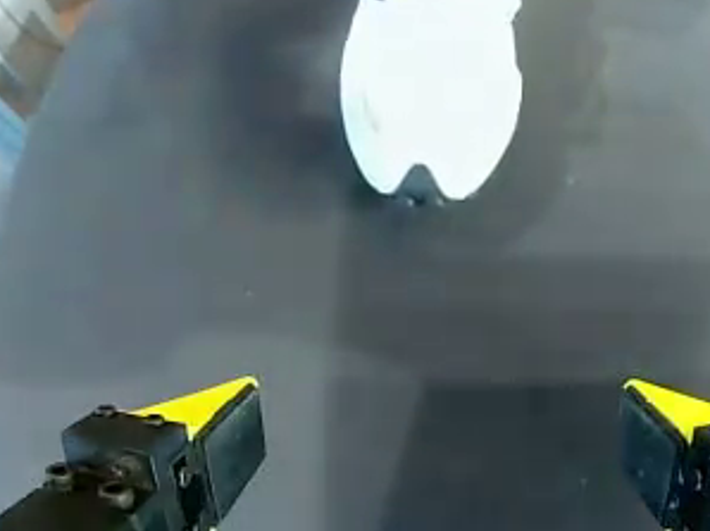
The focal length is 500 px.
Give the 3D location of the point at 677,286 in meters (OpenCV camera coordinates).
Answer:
(0.185, 0.017, 0.248)

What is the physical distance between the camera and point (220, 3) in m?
0.364

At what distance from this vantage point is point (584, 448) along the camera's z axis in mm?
235

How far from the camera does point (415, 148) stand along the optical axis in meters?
0.236

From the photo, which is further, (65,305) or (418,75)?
(65,305)

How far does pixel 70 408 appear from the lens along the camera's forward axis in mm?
286

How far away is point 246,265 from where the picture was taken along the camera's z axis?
29.4 cm

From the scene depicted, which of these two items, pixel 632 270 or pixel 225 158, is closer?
pixel 632 270

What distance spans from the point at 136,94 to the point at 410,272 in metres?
0.253

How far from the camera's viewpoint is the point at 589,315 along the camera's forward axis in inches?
9.98

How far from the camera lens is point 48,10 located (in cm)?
105.2

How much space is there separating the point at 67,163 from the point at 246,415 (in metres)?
0.325

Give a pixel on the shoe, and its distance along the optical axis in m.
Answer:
(432, 27), 0.228 m

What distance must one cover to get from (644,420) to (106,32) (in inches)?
18.69

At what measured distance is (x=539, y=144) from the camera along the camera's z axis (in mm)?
287

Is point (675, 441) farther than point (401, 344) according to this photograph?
No

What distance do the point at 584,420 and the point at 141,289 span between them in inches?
10.69

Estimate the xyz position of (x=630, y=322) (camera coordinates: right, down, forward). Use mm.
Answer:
(151, 35, 248)
